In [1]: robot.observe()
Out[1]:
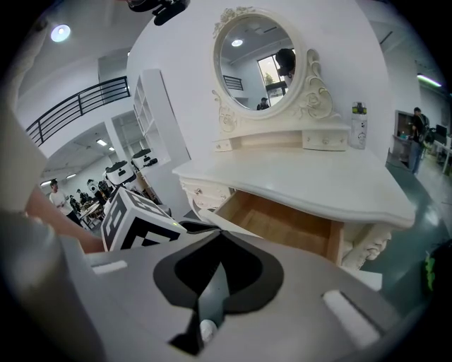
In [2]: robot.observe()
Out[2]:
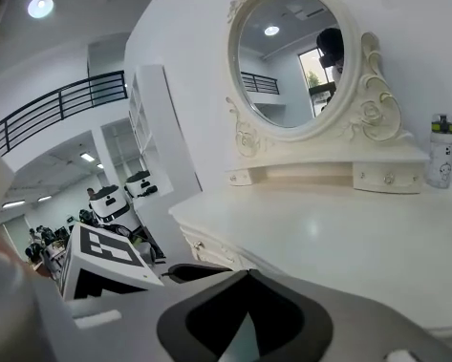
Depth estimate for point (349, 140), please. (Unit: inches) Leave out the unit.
13.1
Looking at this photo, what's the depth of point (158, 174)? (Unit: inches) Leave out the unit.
68.3
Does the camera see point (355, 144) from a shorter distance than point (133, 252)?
no
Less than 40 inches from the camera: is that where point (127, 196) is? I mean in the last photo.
no
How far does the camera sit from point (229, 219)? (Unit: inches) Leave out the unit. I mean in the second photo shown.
15.0
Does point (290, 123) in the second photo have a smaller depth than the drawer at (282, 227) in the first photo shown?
no
